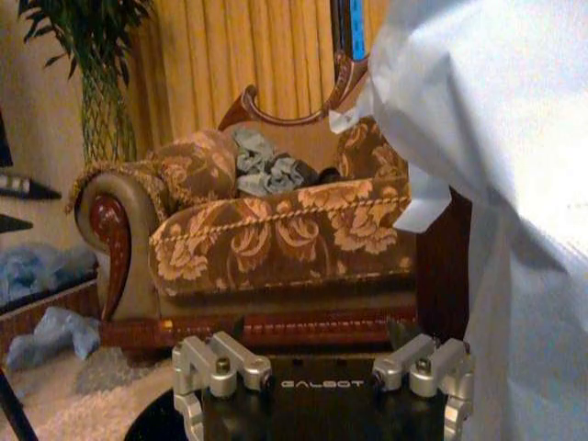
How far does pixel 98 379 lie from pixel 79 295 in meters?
0.529

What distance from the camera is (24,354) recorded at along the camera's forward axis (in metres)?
1.292

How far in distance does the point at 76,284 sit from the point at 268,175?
1.083 m

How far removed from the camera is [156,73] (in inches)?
99.83

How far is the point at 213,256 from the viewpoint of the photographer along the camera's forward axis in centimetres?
97.6

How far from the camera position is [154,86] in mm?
2564

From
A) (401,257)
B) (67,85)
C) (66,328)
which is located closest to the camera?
(401,257)

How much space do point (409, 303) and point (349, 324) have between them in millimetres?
201

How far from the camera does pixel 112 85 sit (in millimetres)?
2036

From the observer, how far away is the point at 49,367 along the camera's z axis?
1.285 metres

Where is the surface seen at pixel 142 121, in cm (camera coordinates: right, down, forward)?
(-134.8, -69.1, 260.4)

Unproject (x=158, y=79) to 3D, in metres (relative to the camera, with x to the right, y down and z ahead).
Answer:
(-1.186, -0.949, 2.550)

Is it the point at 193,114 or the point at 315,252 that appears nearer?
the point at 315,252

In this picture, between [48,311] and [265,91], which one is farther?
[265,91]

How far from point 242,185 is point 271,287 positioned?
2.016 feet

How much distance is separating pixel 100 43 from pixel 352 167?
5.659 ft

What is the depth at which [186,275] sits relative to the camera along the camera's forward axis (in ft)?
3.266

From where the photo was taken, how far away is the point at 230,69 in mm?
2481

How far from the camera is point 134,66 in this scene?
2.558 metres

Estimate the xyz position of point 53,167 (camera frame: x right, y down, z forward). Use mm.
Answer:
(-1838, -337, 2242)

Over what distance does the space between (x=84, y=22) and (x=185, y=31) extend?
786 millimetres

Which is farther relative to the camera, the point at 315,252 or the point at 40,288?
the point at 40,288

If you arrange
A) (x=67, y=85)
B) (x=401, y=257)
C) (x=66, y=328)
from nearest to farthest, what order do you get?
(x=401, y=257) → (x=66, y=328) → (x=67, y=85)
